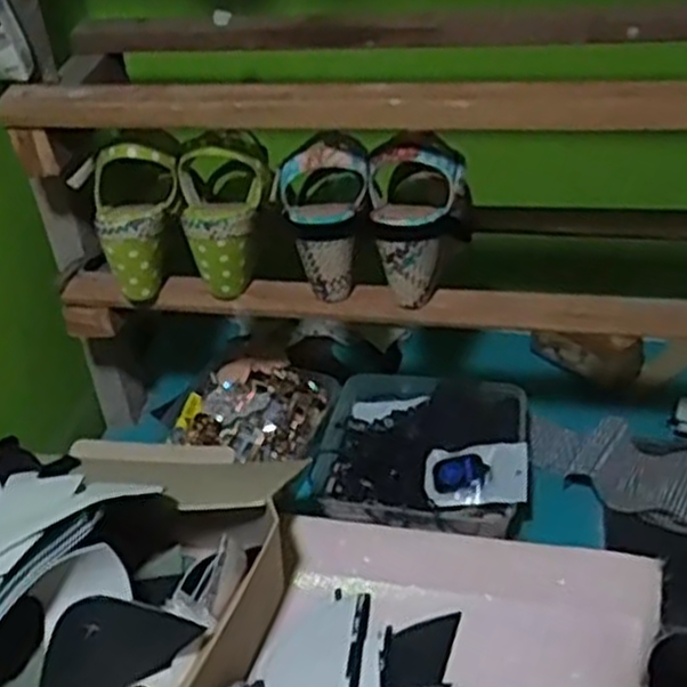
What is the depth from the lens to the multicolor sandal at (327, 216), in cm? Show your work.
Opposite edges: (327, 132), (327, 303)
Actual span parallel to the image plane ≈ 14.9 cm
Span in pixels = 303 − 132 = 171 px
Focal length ≈ 900 px
Distance from the camera = focal length × actual span ÷ span in pixels = 900 × 14.9 ÷ 171 = 78.4 cm
